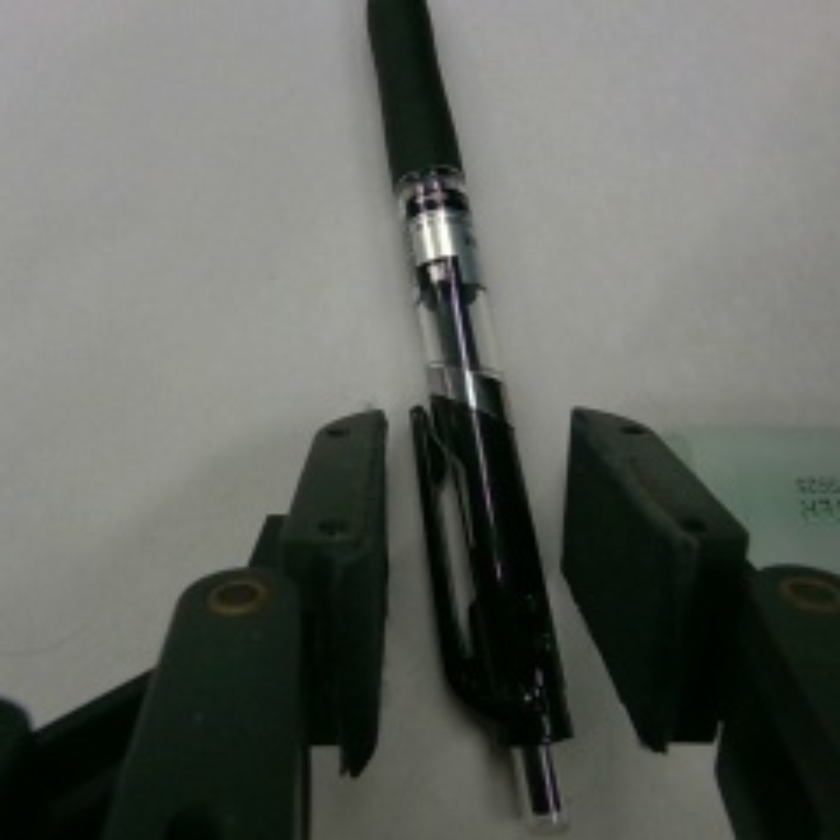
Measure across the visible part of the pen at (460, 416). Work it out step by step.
Real span ~ 1.4 cm
Endpoints: (414, 426), (507, 407)
Span in the image = sqrt((507 - 414)**2 + (426 - 407)**2) = 95 px
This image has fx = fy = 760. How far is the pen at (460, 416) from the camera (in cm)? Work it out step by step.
Depth = focal length * real span / span in the image = 760 * 1.4 / 95 = 11.2 cm
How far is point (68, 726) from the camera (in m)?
0.064
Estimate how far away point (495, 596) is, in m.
0.105
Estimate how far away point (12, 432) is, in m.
0.112
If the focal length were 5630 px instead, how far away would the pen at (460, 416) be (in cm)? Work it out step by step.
Depth = focal length * real span / span in the image = 5630 * 1.4 / 95 = 83.0 cm
